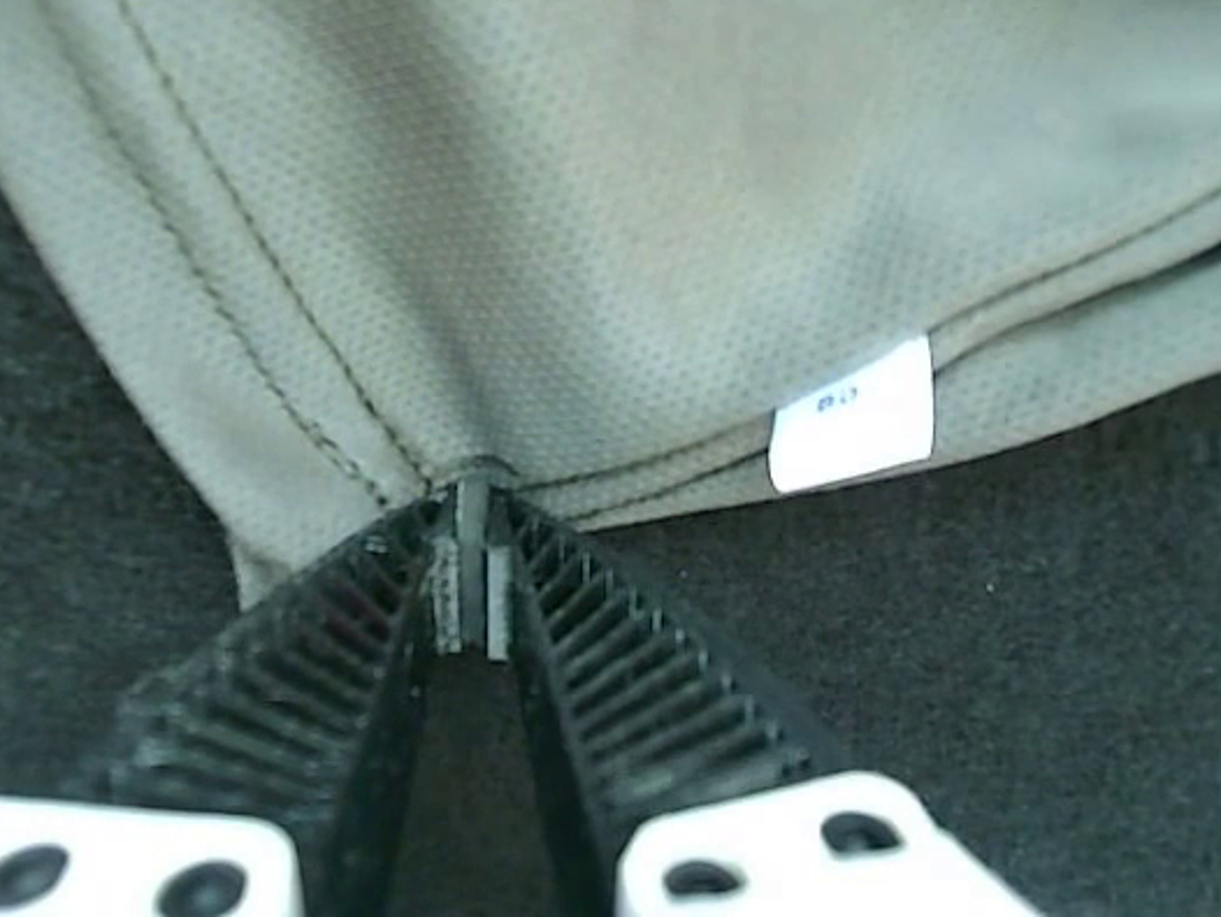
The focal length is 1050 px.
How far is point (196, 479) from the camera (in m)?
0.144
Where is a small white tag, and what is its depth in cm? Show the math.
Pixel: (853, 437)
Edge pixels: (771, 437), (931, 395)
Apparent size = √((931 - 771)² + (437 - 395)²) = 165 px
Actual size ≈ 2.5 cm
Distance = focal length × actual size / apparent size = 1050 × 2.5 / 165 = 15.9 cm
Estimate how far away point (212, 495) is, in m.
0.145
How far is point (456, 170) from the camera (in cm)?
14.1
